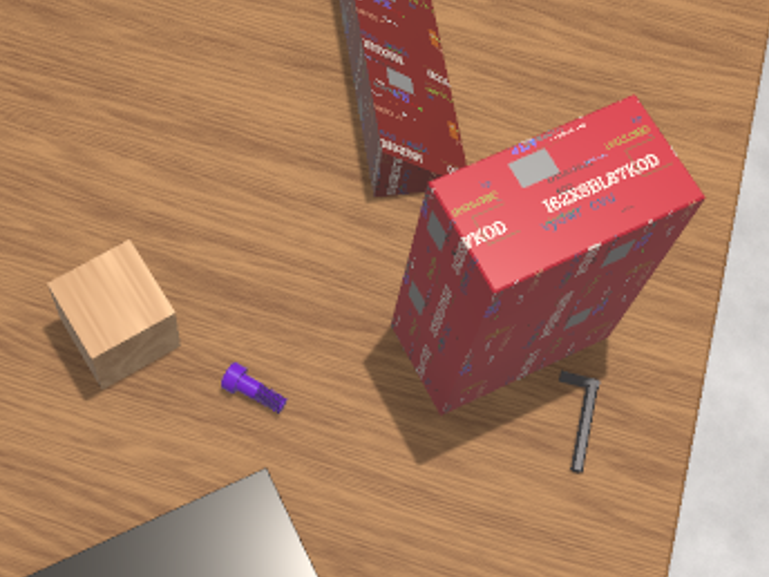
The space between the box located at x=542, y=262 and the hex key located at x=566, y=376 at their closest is 0.2 in.
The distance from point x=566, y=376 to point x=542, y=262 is 5.4 in.
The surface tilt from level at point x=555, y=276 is 89 degrees.
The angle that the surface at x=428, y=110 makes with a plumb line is 47 degrees.
